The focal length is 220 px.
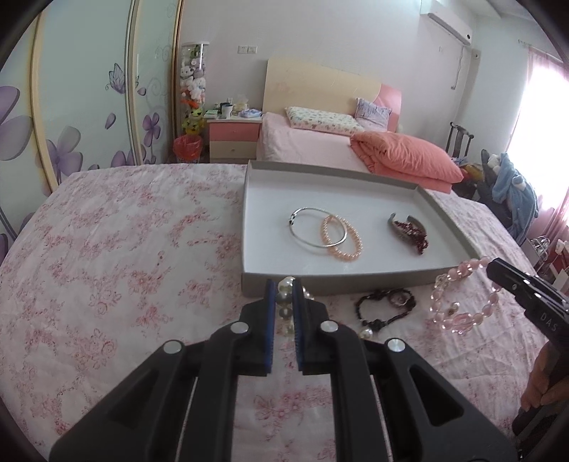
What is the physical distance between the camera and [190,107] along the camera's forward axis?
1610 mm

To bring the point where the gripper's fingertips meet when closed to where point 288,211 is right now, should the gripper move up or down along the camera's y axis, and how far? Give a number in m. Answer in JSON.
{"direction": "up", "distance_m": 0.061}

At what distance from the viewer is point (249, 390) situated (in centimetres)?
12.5

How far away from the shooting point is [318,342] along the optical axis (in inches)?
2.79

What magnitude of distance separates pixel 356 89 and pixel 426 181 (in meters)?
1.30

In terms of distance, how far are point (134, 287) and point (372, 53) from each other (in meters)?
2.56

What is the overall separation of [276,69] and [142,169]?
187.2 centimetres

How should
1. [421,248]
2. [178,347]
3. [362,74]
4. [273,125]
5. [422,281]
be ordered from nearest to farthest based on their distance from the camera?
[178,347] < [422,281] < [421,248] < [273,125] < [362,74]

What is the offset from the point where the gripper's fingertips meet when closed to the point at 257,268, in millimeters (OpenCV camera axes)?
(-25, 1, 78)

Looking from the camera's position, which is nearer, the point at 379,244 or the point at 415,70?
the point at 379,244

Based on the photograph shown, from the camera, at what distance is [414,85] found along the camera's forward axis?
176.7 centimetres

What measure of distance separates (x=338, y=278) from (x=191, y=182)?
26.1 cm

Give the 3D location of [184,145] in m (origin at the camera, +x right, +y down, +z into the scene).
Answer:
(-0.820, -0.716, 1.570)

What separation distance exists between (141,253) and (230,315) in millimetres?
122

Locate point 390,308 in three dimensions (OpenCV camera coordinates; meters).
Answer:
(0.108, 0.077, 0.193)

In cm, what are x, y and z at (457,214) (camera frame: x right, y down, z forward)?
(39.5, -3.9, 38.1)

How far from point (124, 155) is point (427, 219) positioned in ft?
4.96

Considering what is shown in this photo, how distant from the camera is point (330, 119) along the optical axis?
168.0cm

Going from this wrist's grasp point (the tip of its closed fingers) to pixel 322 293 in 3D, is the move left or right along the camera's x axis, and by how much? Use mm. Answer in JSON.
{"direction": "right", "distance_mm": 35}

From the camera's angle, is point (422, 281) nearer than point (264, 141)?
Yes

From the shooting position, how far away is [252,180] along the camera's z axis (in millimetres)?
319

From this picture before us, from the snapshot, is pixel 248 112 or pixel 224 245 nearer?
pixel 224 245

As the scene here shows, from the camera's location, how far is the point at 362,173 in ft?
1.13

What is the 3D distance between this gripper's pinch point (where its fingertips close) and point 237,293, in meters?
0.07

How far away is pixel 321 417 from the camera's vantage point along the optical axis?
113mm

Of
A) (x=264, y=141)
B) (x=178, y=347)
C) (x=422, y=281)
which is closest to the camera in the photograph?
(x=178, y=347)

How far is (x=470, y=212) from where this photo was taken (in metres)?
0.41
